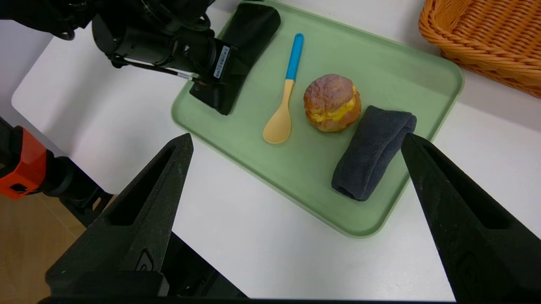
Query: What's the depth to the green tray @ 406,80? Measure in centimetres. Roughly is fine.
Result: Looking through the camera, the green tray @ 406,80 is about 38 cm away.
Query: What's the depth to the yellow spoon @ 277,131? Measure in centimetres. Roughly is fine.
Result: Looking through the camera, the yellow spoon @ 277,131 is about 41 cm away.
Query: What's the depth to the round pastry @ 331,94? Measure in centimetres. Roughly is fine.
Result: Looking through the camera, the round pastry @ 331,94 is about 35 cm away.
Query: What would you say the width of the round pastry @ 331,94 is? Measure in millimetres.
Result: The round pastry @ 331,94 has a width of 73 mm.
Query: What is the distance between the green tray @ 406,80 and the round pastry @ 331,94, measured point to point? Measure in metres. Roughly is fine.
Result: The vector from the green tray @ 406,80 to the round pastry @ 331,94 has a length of 0.12 m.
